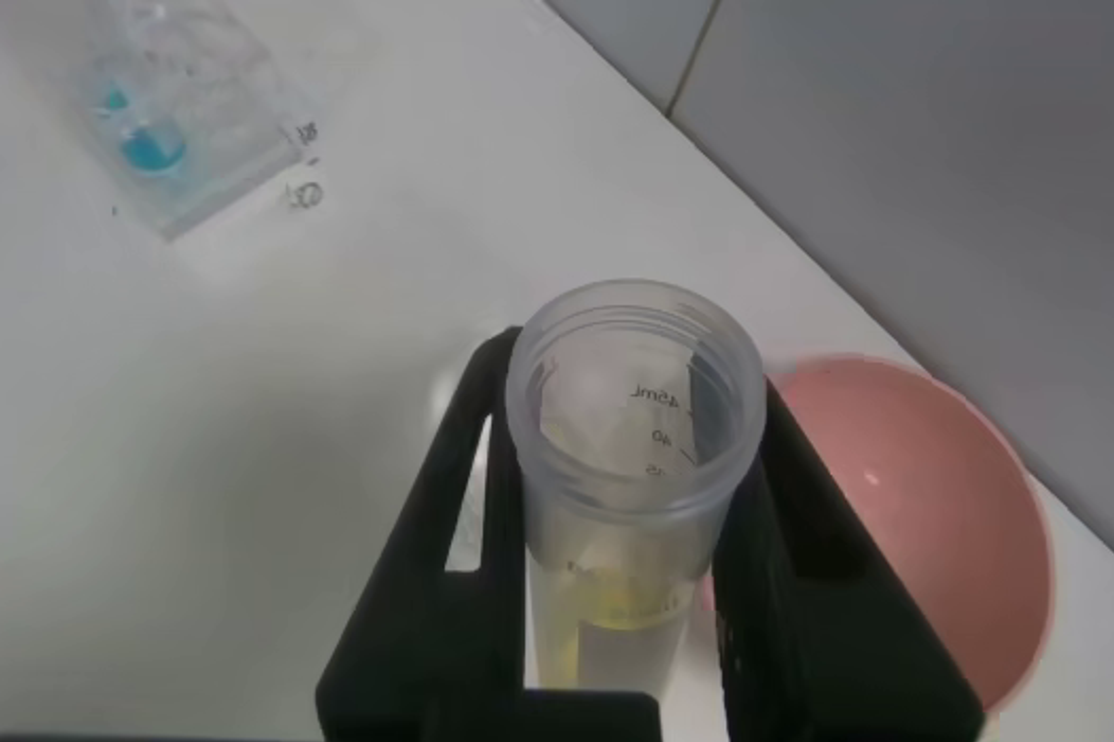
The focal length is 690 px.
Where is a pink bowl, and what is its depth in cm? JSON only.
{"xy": [920, 456], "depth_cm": 31.2}
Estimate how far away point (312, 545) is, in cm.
30.6
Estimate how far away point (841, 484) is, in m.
0.33
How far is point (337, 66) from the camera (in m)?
0.39
